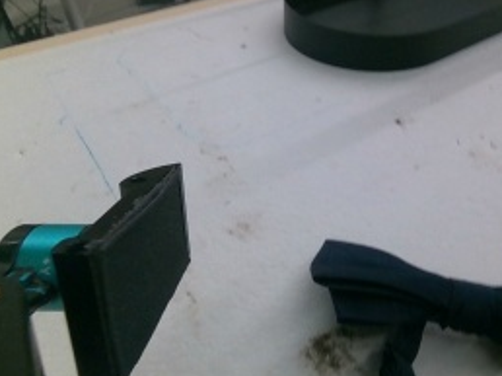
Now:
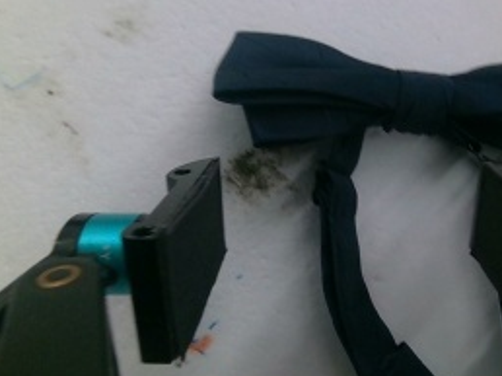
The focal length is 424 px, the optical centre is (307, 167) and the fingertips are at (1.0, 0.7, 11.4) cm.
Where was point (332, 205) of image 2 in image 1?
out of view
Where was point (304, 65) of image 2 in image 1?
[376, 266]
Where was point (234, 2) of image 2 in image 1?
[324, 219]
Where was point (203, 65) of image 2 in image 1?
[296, 261]
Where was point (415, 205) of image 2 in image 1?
out of view
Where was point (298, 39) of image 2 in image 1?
[371, 249]
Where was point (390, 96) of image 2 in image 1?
[444, 295]
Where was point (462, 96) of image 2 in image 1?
out of view
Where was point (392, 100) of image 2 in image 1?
[445, 299]
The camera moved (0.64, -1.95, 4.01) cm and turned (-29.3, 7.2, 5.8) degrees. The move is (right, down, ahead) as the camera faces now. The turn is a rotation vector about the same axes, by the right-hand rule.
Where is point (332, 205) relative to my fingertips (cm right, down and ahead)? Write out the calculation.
Match in image 1: out of view, so can't triangulate
Estimated depth ≈ 13.0 cm
Right of the camera = (x − centre x) × depth / focal length = (332 − 307) × 13.0 / 424 = 0.8 cm
Down from the camera = (y − centre y) × depth / focal length = (205 − 167) × 13.0 / 424 = 1.2 cm
Offset = (right, down, depth) − fingertips = (0.8, 1.2, 13.0) − (1.0, 0.7, 11.4) = (-0.2, 0.5, 1.6) cm
Would closing now pinch that exact spot? maybe
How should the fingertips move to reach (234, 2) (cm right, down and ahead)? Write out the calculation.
Match in image 1: (324, 219)
Lens distortion: small
Without the rotation = (324, 219) rotated by (29.3, -7.2, -5.8) degrees = (263, -6)
Shift in x = 263 − 234 = 29 px
Pixels from centre = 263 − 307 = -44 px
Depth = (focal length × move right − pixels from centre × move ahead) / shift = (424 × 0.64 − (-44) × 4.01) / 29 = (271.36 − (-176.44)) / 29 = 447.8 / 29 = 15.4 cm
Right of the camera = (x − centre x) × depth / focal length = (234 − 307) × 15.4 / 424 = -2.7 cm
Down from the camera = (y − centre y) × depth / focal length = (2 − 167) × 15.4 / 424 = -6.0 cm
Offset = (right, down, depth) − fingertips = (-2.7, -6.0, 15.4) − (1.0, 0.7, 11.4) = (-3.7, -6.7, 4.0) cm
Would closing now pinch that exact spot? no
